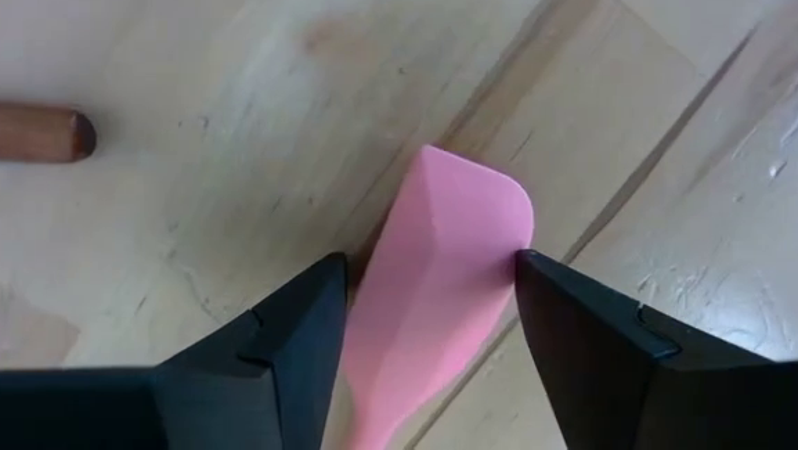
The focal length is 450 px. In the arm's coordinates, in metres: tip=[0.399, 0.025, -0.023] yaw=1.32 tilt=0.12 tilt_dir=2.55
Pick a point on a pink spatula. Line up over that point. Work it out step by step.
Pink spatula: pixel (434, 284)
Spot straight below the gripper: (441, 275)
Offset right in the image ≈ -0.004 m
Offset up in the image ≈ 0.006 m
Image right, in the arm's axes = (cos(yaw), sin(yaw)) = (cos(1.32), sin(1.32)) = (0.248, 0.969)
Image up, in the arm's axes = (-sin(yaw), cos(yaw)) = (-0.969, 0.248)
Move = offset right · image right + offset up · image up = -0.004 · (0.248, 0.969) + 0.006 · (-0.969, 0.248) = (-0.007, -0.002) m
Target = tip + move = (0.399, 0.025) + (-0.007, -0.002) = (0.392, 0.023) m
Distance to move = √((-0.007)² + (-0.002)²) = 0.007 m
Lined up already (within 0.02 m)? 0.007 < 0.02, so yes
